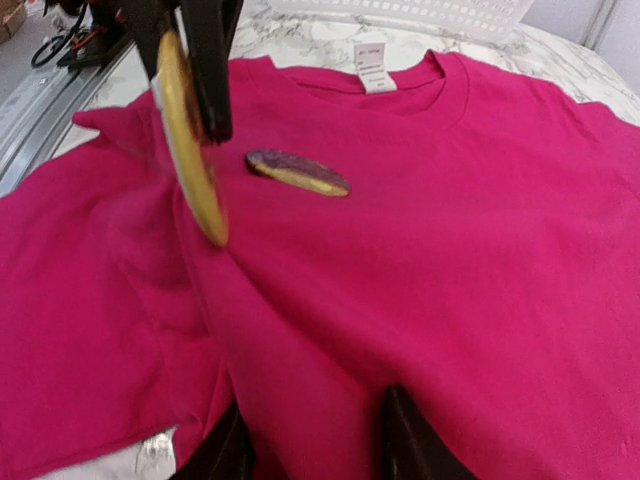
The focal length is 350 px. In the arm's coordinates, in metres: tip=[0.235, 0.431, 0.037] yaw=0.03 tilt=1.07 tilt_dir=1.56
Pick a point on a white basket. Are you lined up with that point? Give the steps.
White basket: pixel (483, 19)
Spot straight below the gripper: (311, 418)
Offset right in the picture: about 0.192 m
Offset up in the picture: about 0.351 m
Picture right, in the arm's axes = (cos(yaw), sin(yaw)) = (cos(0.03), sin(0.03)) = (1.000, 0.030)
Picture up, in the arm's axes = (-sin(yaw), cos(yaw)) = (-0.030, 1.000)
Move = offset right * picture right + offset up * picture up = 0.192 * (1.000, 0.030) + 0.351 * (-0.030, 1.000) = (0.181, 0.357) m
New position = tip + move = (0.235, 0.431) + (0.181, 0.357) = (0.416, 0.788) m
Distance to move = sqrt(0.181^2 + 0.357^2) = 0.400 m
Lined up (within 0.02 m)? 0.400 >= 0.02, so no
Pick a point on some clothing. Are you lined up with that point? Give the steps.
Clothing: pixel (512, 327)
Spot straight below the gripper: (311, 418)
Offset right in the picture: about 0.090 m
Offset up in the picture: about 0.031 m
Picture right, in the arm's axes = (cos(yaw), sin(yaw)) = (cos(0.03), sin(0.03)) = (1.000, 0.030)
Picture up, in the arm's axes = (-sin(yaw), cos(yaw)) = (-0.030, 1.000)
Move = offset right * picture right + offset up * picture up = 0.090 * (1.000, 0.030) + 0.031 * (-0.030, 1.000) = (0.089, 0.034) m
New position = tip + move = (0.235, 0.431) + (0.089, 0.034) = (0.324, 0.465) m
Distance to move = sqrt(0.089^2 + 0.034^2) = 0.095 m
Lined up (within 0.02 m)? 0.095 >= 0.02, so no
